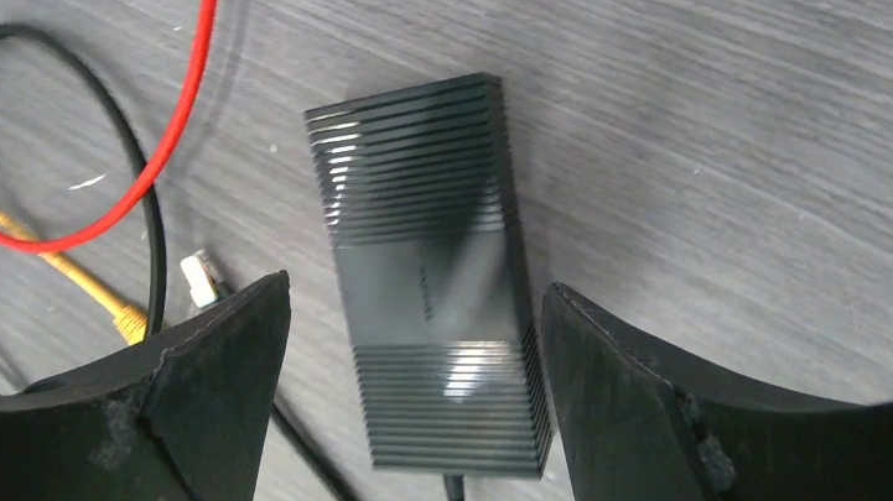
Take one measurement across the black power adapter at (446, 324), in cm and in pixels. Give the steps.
Physical size ≈ 13.7 cm
Edges: (400, 90), (476, 474)
Size in the image = sqrt((476 - 400)^2 + (474 - 90)^2) = 391 px
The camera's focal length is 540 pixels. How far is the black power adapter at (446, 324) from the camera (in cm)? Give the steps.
Depth = focal length * physical size / size in the image = 540 * 13.7 / 391 = 18.9 cm
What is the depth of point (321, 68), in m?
0.212
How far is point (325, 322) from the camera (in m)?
0.234
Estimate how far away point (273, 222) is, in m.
0.233
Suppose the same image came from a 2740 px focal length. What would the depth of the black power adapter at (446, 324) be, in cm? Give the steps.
Depth = focal length * physical size / size in the image = 2740 * 13.7 / 391 = 96.0 cm
